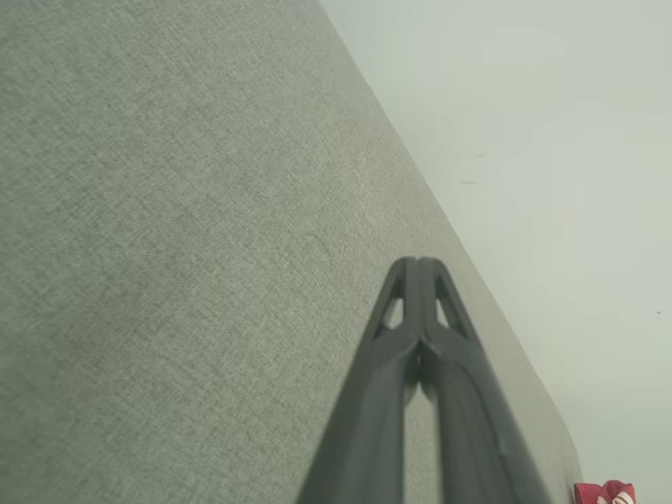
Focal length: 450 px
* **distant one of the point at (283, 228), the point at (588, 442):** The point at (588, 442).
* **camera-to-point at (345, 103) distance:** 36.3 centimetres.
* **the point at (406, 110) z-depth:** 60.8 centimetres.
